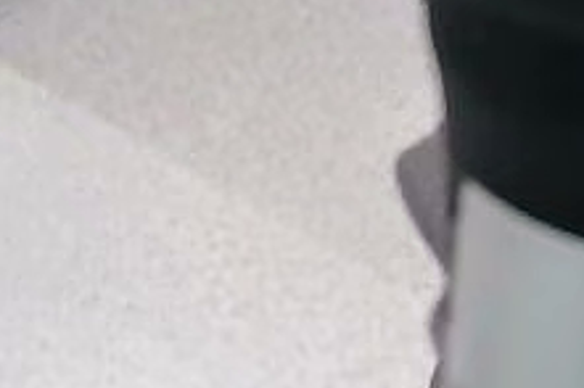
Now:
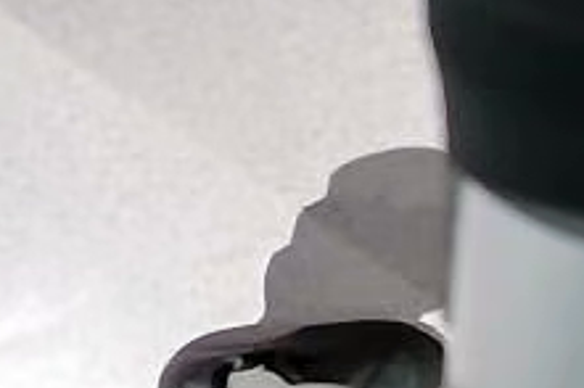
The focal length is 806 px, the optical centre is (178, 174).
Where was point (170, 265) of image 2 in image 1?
[303, 385]
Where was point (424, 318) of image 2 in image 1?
out of view
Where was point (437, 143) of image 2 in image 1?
out of view
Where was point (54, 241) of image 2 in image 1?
[166, 365]
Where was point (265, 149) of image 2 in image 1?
[397, 243]
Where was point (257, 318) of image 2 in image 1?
out of view
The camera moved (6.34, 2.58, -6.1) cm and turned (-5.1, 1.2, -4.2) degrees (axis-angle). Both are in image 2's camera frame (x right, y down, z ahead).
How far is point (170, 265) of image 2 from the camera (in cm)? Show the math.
Match in image 1: (303, 385)
Lens distortion: small
Without the rotation = (303, 385) rotated by (5.1, -1.2, 4.2) degrees = (271, 317)
Shift in x = 271 - 170 = 101 px
Pixels from centre = 271 - 178 = 93 px
Depth = (focal length × move right - pixels from centre × move ahead) / shift = (806 × 6.34 - 93 × (-6.1)) / 101 = (5110.04 - (-567.3)) / 101 = 5677.34 / 101 = 56.2 cm
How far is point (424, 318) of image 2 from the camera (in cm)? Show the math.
Match in image 1: out of view, so can't triangulate
Depth ≈ 54.7 cm
